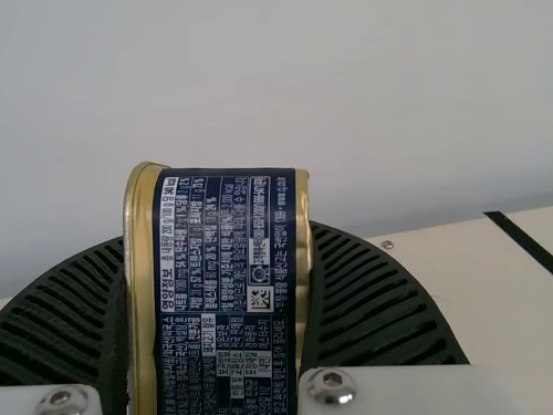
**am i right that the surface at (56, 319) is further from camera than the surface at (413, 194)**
No

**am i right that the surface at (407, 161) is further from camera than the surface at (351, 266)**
Yes

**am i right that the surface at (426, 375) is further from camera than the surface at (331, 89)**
No

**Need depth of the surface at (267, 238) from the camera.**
10.5 centimeters

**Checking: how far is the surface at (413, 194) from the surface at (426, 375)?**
52.7 centimeters

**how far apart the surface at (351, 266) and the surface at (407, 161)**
45.7 centimeters

